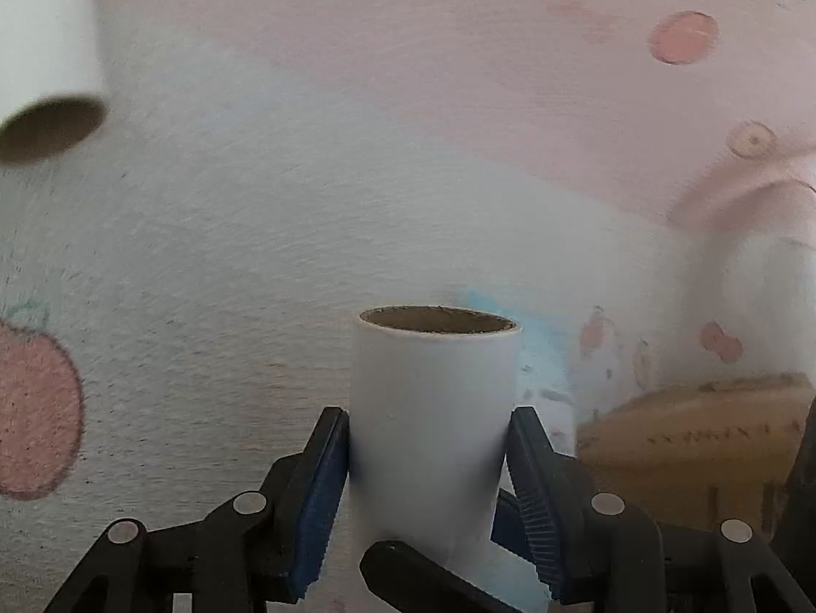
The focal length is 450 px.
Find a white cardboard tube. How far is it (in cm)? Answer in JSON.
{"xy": [434, 373], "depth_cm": 9.5}
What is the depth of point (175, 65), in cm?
13.6
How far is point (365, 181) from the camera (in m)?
0.206
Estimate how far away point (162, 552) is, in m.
0.064
